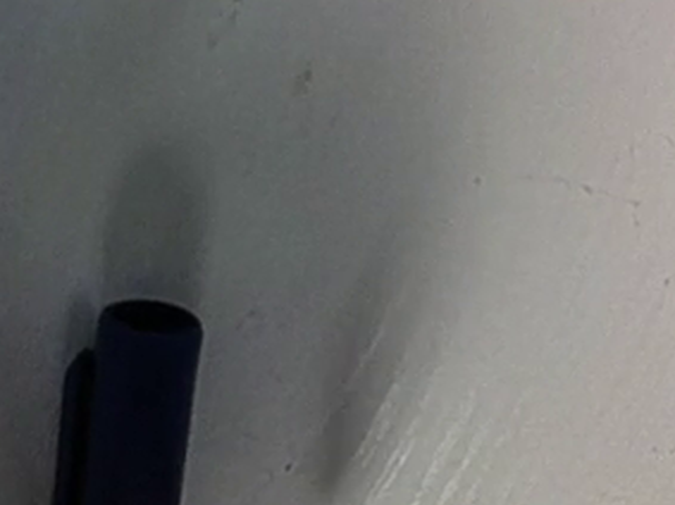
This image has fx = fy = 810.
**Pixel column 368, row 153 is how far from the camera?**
I'd say 3.7 in.

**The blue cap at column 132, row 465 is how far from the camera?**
I'd say 3.4 in.

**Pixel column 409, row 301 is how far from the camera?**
I'd say 4.1 in.

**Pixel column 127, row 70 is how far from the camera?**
I'd say 3.2 in.

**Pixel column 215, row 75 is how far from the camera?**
I'd say 3.3 in.

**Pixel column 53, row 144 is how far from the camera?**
I'd say 3.2 in.

